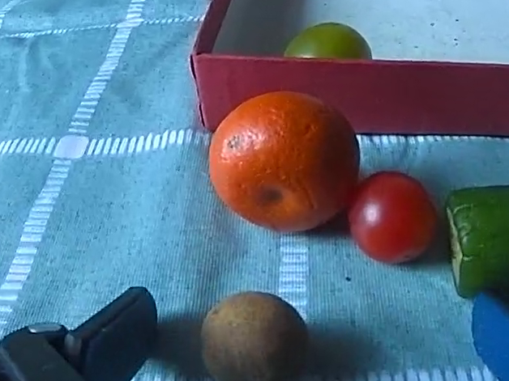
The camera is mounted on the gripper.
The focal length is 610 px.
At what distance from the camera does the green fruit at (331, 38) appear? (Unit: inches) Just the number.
8.8
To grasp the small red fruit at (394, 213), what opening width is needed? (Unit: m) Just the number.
0.025
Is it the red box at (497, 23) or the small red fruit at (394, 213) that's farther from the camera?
red box
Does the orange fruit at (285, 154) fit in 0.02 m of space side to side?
No
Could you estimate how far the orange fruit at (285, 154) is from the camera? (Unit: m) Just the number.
0.168
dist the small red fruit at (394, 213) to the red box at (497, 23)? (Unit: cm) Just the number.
16.5
